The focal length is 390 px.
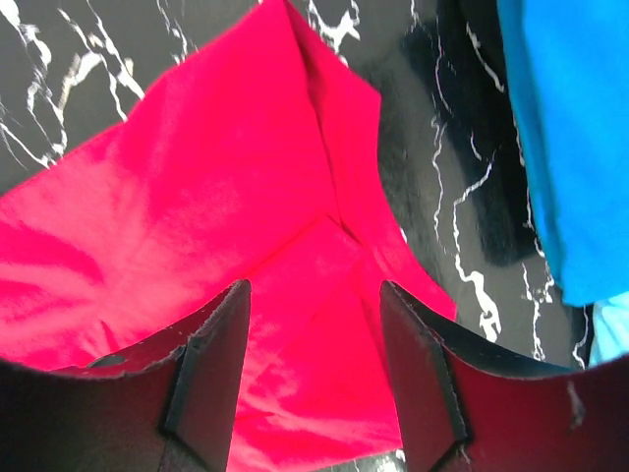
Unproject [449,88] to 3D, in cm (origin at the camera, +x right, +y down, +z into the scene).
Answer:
(7.7, -8.9, 22.4)

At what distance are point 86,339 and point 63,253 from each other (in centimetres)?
5.5

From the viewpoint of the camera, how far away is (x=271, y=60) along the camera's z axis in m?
0.207

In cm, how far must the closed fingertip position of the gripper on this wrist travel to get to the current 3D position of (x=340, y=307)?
9.4

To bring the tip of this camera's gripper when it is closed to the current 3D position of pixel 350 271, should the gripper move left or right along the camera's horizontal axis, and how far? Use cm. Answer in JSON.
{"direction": "right", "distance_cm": 2.1}

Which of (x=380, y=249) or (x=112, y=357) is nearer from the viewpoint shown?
(x=112, y=357)

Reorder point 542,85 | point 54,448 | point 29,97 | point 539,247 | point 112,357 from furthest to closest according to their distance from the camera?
point 539,247, point 29,97, point 542,85, point 112,357, point 54,448

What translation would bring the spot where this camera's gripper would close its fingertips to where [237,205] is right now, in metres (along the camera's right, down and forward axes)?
(-0.045, -0.040, 0.072)

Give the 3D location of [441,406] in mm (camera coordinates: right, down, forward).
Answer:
(25, 34, 77)

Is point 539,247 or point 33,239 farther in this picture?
point 539,247

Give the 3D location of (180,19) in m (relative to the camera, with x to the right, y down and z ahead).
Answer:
(-0.075, -0.120, 0.208)

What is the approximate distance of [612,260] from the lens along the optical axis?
0.638 ft

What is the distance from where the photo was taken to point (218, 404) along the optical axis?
0.102 metres

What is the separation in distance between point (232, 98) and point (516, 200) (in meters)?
0.181

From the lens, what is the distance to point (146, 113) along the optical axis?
0.208 meters

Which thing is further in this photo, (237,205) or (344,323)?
(344,323)

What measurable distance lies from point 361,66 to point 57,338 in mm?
242

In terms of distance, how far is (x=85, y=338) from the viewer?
0.767ft

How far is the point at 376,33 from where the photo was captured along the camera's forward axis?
0.709ft

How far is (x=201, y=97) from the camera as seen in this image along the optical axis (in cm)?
20.7

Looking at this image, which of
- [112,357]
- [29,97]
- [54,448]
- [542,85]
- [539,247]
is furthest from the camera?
[539,247]

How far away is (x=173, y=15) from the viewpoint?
207mm

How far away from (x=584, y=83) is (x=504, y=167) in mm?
83

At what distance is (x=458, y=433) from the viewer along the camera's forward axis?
0.068m

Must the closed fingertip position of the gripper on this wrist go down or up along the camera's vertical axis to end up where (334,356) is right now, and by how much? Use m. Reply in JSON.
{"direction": "down", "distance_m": 0.054}

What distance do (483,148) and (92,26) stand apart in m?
0.231

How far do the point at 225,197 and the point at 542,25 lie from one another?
6.67 inches
